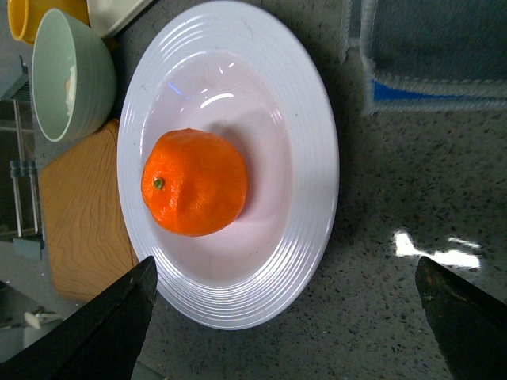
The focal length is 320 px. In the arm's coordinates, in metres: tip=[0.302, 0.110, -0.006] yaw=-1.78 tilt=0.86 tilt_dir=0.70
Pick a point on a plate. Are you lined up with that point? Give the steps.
Plate: at (215, 74)
Where the gripper would land if lowered vertically: (386, 232)
Error right in the picture ≈ -0.110 m
Error up in the picture ≈ 0.100 m
Picture right, in the arm's axes = (cos(yaw), sin(yaw)) = (cos(-1.78), sin(-1.78)) = (-0.208, -0.978)
Picture up, in the arm's axes = (-sin(yaw), cos(yaw)) = (0.978, -0.208)
Move = error right × picture right + error up × picture up = -0.110 × (-0.208, -0.978) + 0.100 × (0.978, -0.208) = (0.121, 0.087) m
Target = tip + move = (0.302, 0.110) + (0.121, 0.087) = (0.423, 0.197) m
Distance to move = √(0.121² + 0.087²) = 0.149 m
Lined up (within 0.02 m)? 0.149 ≥ 0.02, so no
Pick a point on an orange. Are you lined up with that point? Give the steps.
Orange: at (194, 181)
Where the gripper would land if lowered vertically: (386, 232)
Error right in the picture ≈ -0.089 m
Error up in the picture ≈ 0.026 m
Picture right, in the arm's axes = (cos(yaw), sin(yaw)) = (cos(-1.78), sin(-1.78)) = (-0.208, -0.978)
Picture up, in the arm's axes = (-sin(yaw), cos(yaw)) = (0.978, -0.208)
Move = error right × picture right + error up × picture up = -0.089 × (-0.208, -0.978) + 0.026 × (0.978, -0.208) = (0.044, 0.082) m
Target = tip + move = (0.302, 0.110) + (0.044, 0.082) = (0.346, 0.192) m
Distance to move = √(0.044² + 0.082²) = 0.093 m
Lined up (within 0.02 m)? 0.093 ≥ 0.02, so no
